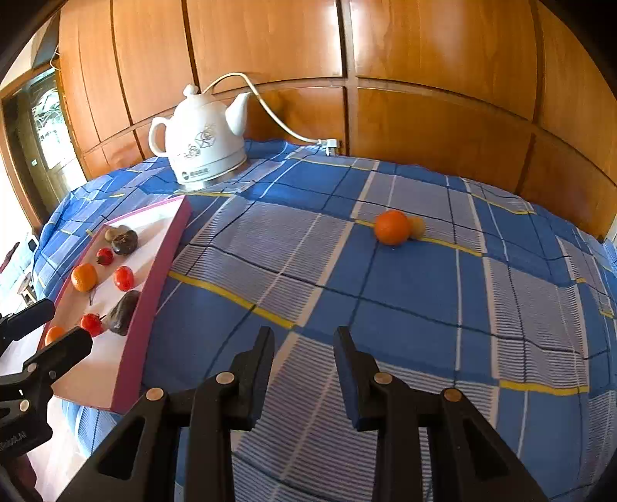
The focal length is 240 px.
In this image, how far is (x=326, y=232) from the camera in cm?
26.6

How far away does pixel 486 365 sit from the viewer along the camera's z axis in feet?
0.455

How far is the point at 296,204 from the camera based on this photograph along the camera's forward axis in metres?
0.307

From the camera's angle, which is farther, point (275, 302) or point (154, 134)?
point (154, 134)

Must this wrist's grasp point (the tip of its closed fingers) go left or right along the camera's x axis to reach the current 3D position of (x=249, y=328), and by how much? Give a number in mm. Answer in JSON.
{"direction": "left", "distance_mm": 44}

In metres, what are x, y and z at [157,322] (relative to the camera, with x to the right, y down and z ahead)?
(-0.138, 0.050, 0.190)

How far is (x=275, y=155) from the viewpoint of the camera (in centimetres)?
45.5

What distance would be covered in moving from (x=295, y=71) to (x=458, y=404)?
1.754 feet

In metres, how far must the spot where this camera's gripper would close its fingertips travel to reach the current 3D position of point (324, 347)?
0.049

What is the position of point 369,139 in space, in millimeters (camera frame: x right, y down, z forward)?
(132, -261, 414)

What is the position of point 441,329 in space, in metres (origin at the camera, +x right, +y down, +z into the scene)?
(0.116, 0.050, 0.171)

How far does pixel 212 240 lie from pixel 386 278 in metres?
0.194

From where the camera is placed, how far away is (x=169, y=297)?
0.689ft

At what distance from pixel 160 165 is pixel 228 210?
0.497 metres

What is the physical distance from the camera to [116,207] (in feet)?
1.238

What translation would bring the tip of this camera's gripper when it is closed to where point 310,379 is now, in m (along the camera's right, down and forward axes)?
(0.003, 0.040, 0.023)

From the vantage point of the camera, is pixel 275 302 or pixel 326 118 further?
pixel 326 118

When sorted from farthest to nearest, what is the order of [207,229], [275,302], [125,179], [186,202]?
[125,179], [186,202], [207,229], [275,302]

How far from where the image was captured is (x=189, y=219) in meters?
0.313

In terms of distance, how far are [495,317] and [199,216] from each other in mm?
384

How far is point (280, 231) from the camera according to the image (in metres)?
0.270

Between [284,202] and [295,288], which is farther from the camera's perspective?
[284,202]

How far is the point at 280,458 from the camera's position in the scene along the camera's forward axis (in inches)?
4.33

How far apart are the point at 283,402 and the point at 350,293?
10.8 centimetres

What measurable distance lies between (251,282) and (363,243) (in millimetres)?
124

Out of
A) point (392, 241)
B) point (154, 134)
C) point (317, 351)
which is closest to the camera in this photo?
point (317, 351)

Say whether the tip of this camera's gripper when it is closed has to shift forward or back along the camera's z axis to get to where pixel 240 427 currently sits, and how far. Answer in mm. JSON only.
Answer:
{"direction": "back", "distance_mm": 68}
